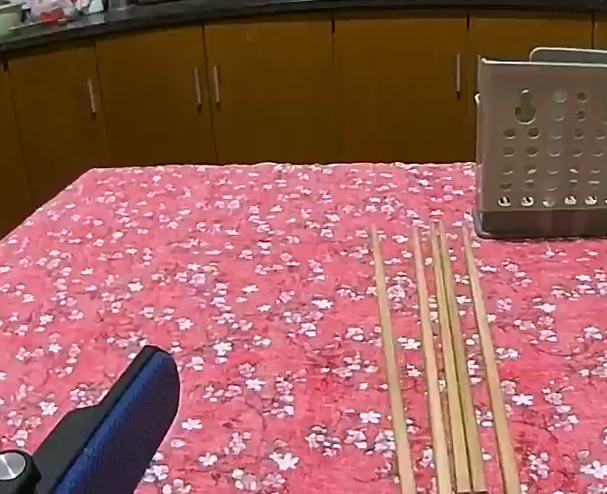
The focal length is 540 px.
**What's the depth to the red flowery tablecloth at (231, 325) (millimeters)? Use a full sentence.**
Measured from the camera, the red flowery tablecloth at (231, 325) is 350 millimeters away.

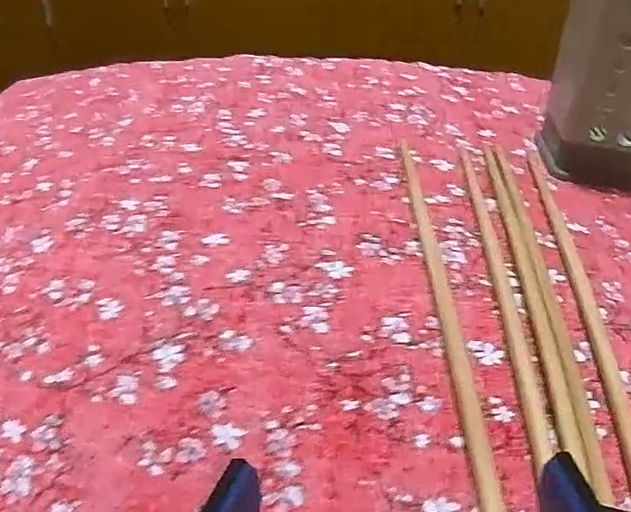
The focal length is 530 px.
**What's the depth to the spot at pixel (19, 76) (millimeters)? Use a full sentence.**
Measured from the camera, the spot at pixel (19, 76) is 1414 millimeters away.

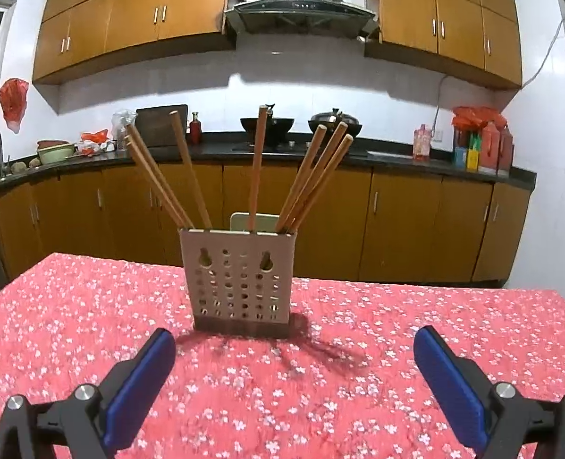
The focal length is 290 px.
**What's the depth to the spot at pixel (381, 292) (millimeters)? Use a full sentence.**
Measured from the camera, the spot at pixel (381, 292) is 473 millimeters away.

